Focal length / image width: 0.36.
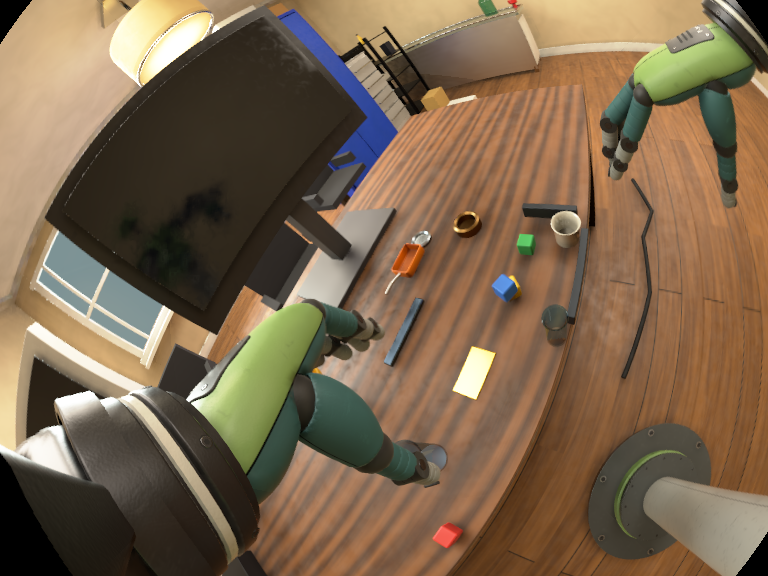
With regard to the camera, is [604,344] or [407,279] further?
[604,344]

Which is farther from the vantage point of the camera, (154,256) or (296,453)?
(296,453)

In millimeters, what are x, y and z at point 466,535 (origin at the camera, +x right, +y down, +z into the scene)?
(130, 391, 294)

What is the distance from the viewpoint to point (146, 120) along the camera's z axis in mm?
344

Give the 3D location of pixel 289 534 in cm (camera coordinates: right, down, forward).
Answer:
(-22.8, 59.5, 44.3)

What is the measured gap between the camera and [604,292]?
964mm

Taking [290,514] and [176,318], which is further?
[176,318]

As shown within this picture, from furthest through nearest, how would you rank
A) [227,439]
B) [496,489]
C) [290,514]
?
[290,514] → [496,489] → [227,439]

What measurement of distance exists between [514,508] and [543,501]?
0.392 feet

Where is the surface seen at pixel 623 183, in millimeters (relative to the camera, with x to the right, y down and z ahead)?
(1411, -616, 1093)

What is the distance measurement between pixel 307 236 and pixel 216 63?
559mm

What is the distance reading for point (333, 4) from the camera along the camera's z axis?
8.871 ft

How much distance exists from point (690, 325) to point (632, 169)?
1.027m

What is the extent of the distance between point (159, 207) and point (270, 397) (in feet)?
1.932

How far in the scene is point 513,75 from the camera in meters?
2.429

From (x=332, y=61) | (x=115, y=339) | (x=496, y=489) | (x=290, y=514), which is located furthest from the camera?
(x=115, y=339)

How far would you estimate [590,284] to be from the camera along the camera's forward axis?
1.025 m

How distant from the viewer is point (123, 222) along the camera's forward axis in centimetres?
36.6

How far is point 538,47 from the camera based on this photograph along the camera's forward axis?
7.409ft

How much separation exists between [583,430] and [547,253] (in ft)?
2.687

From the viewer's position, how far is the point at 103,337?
2.071 m

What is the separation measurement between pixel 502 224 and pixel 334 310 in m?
0.539

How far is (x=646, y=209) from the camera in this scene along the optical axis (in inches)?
37.33
